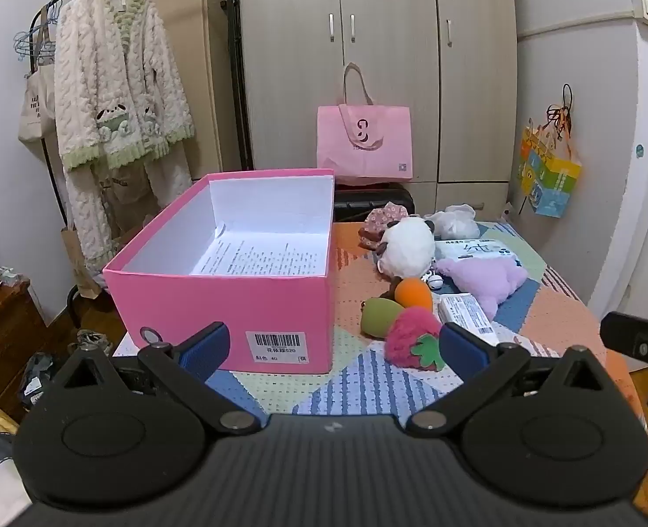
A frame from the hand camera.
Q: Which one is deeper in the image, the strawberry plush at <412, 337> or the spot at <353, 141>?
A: spot at <353, 141>
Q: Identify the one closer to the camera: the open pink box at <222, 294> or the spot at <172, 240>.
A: open pink box at <222, 294>
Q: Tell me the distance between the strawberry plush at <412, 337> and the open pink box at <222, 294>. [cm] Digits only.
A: 16.2
